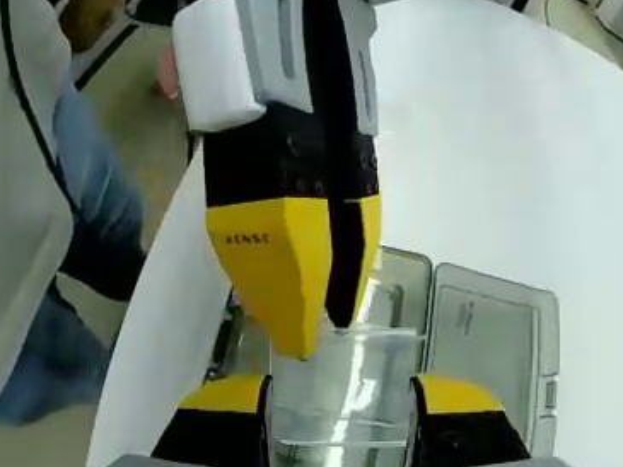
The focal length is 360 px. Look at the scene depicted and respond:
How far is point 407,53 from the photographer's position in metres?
0.404

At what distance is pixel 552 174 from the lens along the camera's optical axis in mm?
339

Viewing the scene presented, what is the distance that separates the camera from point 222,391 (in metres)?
0.094

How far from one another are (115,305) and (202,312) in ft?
2.751

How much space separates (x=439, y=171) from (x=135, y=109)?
132.6 centimetres

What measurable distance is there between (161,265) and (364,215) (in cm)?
18.8

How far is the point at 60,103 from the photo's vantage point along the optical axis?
0.274 metres

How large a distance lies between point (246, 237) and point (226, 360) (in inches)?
5.12

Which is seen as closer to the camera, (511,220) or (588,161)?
(511,220)

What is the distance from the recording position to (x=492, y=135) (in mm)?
352

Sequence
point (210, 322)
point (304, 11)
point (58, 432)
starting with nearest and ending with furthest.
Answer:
point (304, 11) < point (210, 322) < point (58, 432)

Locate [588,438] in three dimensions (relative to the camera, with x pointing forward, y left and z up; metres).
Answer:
(0.208, -0.240, -0.188)

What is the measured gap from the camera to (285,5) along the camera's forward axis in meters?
0.079

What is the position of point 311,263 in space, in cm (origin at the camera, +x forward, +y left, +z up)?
(8.9, 0.0, -0.7)

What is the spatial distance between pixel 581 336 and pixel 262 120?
0.335m

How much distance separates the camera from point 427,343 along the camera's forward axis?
0.656 ft

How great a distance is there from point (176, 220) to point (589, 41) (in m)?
3.751

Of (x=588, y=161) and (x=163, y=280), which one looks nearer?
(x=163, y=280)

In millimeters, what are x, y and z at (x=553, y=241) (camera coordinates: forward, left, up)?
(297, -238, -10)

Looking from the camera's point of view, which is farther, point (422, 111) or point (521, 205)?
point (422, 111)

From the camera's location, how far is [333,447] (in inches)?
8.11

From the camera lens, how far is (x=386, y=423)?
0.211 meters

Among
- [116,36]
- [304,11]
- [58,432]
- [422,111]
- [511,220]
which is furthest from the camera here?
[116,36]
